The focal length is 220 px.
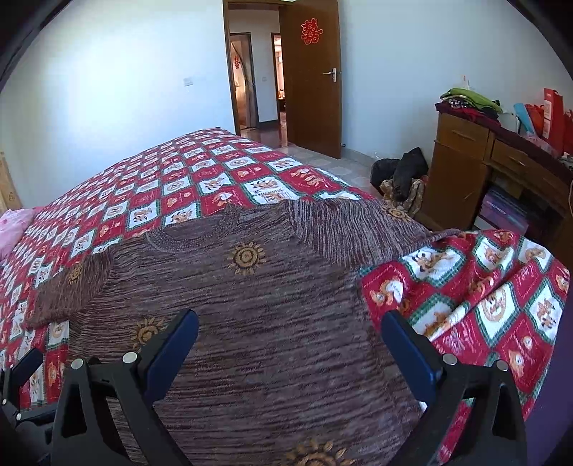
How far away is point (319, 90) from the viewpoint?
6.149 feet

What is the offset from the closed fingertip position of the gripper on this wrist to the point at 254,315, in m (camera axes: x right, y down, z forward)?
(-0.039, 0.038, 0.099)

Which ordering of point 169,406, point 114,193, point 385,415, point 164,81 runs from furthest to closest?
1. point 164,81
2. point 114,193
3. point 169,406
4. point 385,415

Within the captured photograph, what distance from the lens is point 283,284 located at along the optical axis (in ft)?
0.835

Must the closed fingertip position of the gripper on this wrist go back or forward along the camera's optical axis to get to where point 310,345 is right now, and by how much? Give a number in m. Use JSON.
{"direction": "forward", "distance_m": 0.071}

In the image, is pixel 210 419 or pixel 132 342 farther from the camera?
pixel 132 342

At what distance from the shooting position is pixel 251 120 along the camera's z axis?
3.593m

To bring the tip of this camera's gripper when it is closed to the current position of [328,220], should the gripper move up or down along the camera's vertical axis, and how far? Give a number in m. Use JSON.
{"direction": "up", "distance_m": 0.075}

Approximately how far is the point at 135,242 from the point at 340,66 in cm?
220.0

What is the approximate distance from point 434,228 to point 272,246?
1.215m

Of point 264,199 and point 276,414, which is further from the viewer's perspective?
point 264,199

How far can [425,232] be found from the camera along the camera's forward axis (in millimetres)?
315

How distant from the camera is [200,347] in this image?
199 millimetres

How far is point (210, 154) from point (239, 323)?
671 millimetres

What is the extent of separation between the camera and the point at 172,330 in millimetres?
79

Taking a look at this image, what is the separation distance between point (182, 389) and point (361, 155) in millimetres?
2242

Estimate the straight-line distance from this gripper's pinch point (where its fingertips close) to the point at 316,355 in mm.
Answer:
95

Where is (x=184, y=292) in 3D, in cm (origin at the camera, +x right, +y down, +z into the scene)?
(-13.4, 5.8, 25.5)

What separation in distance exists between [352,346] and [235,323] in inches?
4.87

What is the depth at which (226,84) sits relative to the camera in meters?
1.780

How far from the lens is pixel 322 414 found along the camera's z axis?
143mm

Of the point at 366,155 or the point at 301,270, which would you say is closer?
the point at 301,270

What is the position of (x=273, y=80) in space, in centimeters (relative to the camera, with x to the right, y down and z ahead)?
(-30.8, -310.5, 327.6)

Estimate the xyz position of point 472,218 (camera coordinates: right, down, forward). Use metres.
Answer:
(0.968, -0.148, 0.860)

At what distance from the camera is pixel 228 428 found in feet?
0.458

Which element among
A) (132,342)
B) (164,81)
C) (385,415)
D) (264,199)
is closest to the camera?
(385,415)

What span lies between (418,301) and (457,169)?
3.370 ft
